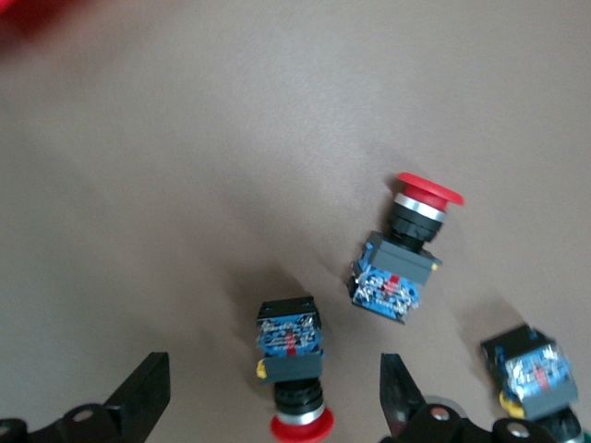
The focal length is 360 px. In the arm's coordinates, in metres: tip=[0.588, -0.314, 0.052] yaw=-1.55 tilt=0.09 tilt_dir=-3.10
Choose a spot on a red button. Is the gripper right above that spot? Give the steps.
Red button: pixel (294, 370)
Spot straight below the gripper: (279, 327)
Offset right in the picture ≈ 0.007 m
Offset up in the picture ≈ -0.025 m
Picture right, in the arm's axes = (cos(yaw), sin(yaw)) = (cos(-1.55), sin(-1.55)) = (0.021, -1.000)
Picture up, in the arm's axes = (-sin(yaw), cos(yaw)) = (1.000, 0.021)
Move = offset right · picture right + offset up · picture up = 0.007 · (0.021, -1.000) + (-0.025) · (1.000, 0.021) = (-0.025, -0.008) m
New position = tip + move = (0.588, -0.314) + (-0.025, -0.008) = (0.563, -0.322) m
Distance to move = √((-0.025)² + (-0.008)²) = 0.026 m
Lined up (within 0.02 m)? 0.026 ≥ 0.02, so no
